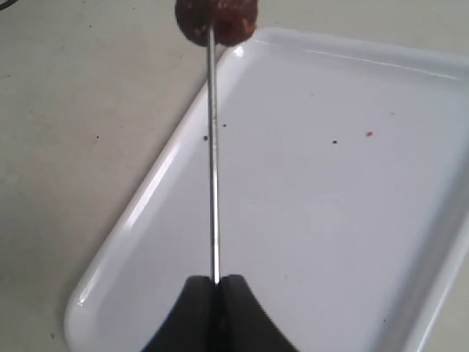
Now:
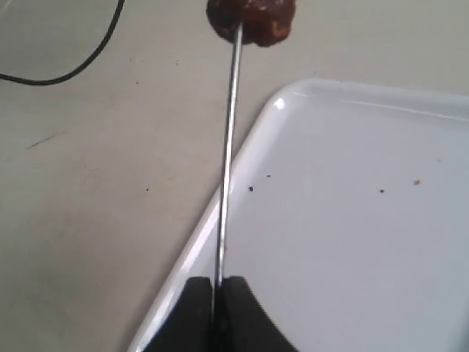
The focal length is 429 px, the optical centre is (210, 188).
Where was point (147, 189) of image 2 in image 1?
[97, 137]
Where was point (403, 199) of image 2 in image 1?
[354, 150]
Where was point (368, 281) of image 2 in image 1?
[315, 230]
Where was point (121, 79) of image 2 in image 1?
[73, 22]
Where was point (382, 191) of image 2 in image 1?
[335, 141]
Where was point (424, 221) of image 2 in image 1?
[373, 172]
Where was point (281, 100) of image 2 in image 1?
[240, 48]
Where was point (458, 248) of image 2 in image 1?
[403, 198]
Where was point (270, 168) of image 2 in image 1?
[226, 118]
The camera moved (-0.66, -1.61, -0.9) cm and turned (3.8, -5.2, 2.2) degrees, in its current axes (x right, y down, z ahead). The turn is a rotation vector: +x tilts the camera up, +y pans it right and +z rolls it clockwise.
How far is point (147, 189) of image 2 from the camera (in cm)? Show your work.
In image 1: (97, 137)
Lens distortion: small
Without the rotation = (97, 137) rotated by (-3.8, 5.2, -2.2) degrees = (137, 170)
Disparity in y = 170 - 189 = -19 px
Pixels from centre = 170 - 188 = -18 px
Depth = (focal length · move down - pixels from centre · move ahead) / disparity = (429 · (-1.61) - (-18) · (-0.9)) / (-19) = (-690.69 - 16.2) / (-19) = -706.89 / (-19) = 37.2 cm
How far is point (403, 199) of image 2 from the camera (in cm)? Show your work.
In image 1: (354, 150)
Lens distortion: small
Without the rotation = (354, 150) rotated by (-3.8, 5.2, -2.2) degrees = (397, 171)
Disparity in y = 171 - 199 = -28 px
Pixels from centre = 171 - 188 = -17 px
Depth = (focal length · move down - pixels from centre · move ahead) / disparity = (429 · (-1.61) - (-17) · (-0.9)) / (-28) = (-690.69 - 15.3) / (-28) = -705.99 / (-28) = 25.2 cm
